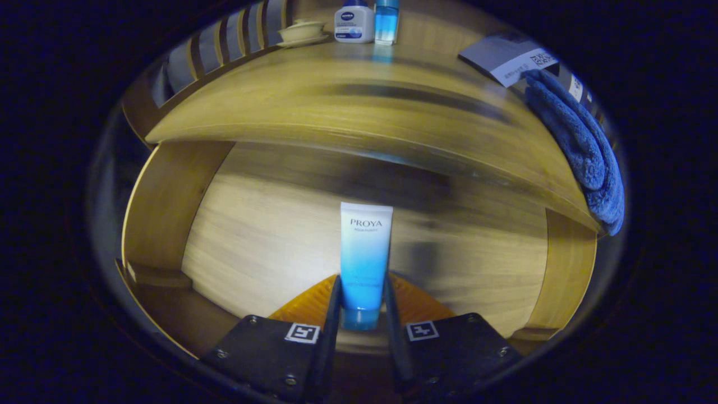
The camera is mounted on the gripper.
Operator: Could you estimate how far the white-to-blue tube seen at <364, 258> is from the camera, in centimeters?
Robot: 11.6 cm
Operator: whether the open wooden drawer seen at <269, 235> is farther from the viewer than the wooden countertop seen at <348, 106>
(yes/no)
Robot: yes
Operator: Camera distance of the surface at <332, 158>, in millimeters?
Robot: 201 mm
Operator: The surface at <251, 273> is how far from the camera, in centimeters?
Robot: 15.1 cm
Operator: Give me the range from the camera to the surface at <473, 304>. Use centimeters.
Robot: 14.7 cm
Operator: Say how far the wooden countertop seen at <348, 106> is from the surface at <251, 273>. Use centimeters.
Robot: 18.7 cm
